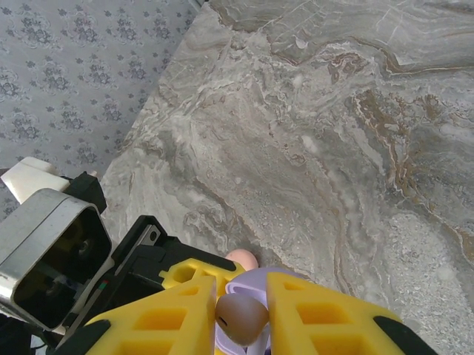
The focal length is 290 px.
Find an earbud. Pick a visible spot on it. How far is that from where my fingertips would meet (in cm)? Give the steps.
Where the fingertips would meet: pixel (241, 287), depth ≈ 9.3 cm
Earbud: pixel (242, 317), depth ≈ 8.9 cm
Forward = object depth − fingertip depth = 8.9 − 9.3 = -0.4 cm
Right of the fingertips ≈ 0.0 cm
Down from the fingertips ≈ 0.8 cm
Straight-line distance = √(forward² + right² + down²) = √((-0.4)² + 0.0² + 0.8²) = 0.9 cm
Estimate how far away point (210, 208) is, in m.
0.434
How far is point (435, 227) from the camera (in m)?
0.268
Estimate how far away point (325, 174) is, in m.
0.350
